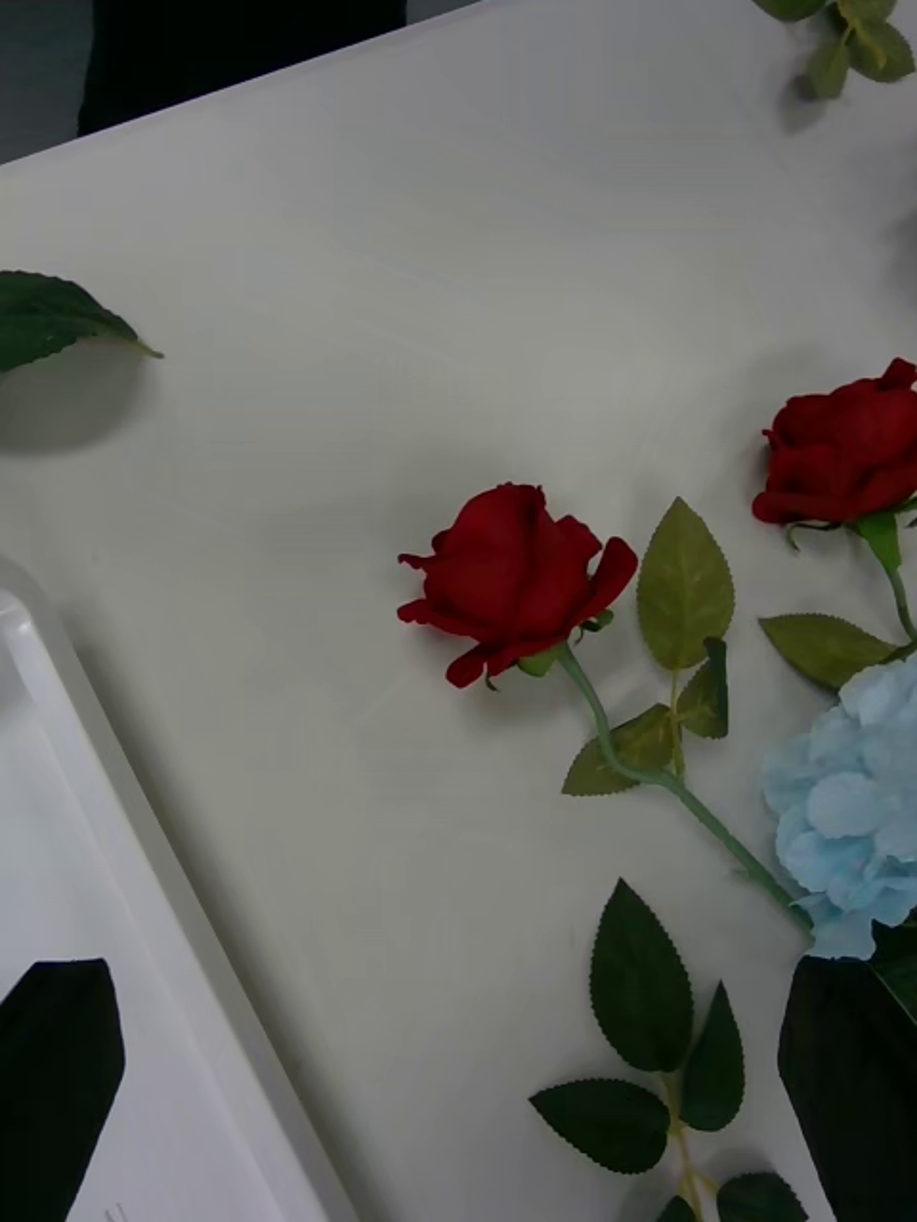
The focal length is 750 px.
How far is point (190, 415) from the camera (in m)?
0.341
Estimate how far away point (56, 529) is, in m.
0.322
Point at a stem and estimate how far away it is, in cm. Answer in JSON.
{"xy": [749, 863], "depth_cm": 34.2}
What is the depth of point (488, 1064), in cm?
31.1
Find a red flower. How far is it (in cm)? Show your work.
Location: (505, 569)
Endpoints: (460, 513), (560, 640)
Span in the image = √((560 - 460)² + (640 - 513)²) = 162 px
Real span ≈ 6.1 cm
Distance = focal length · real span / span in the image = 750 · 6.1 / 162 = 28.2 cm
